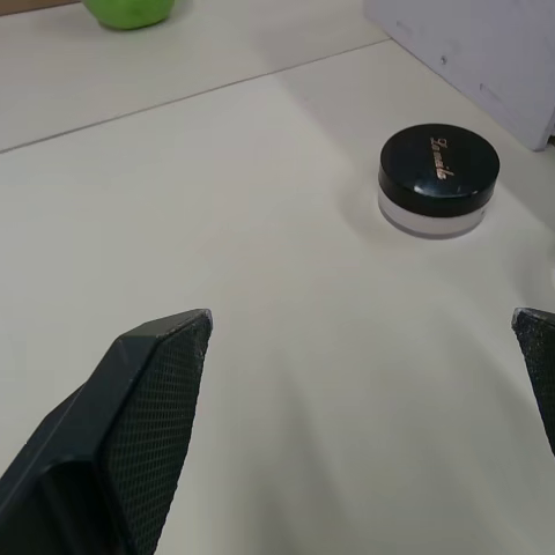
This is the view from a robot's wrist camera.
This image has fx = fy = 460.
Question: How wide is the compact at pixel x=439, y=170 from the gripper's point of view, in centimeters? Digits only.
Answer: 5.0

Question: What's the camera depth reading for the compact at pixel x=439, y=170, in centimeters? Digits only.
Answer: 20.0

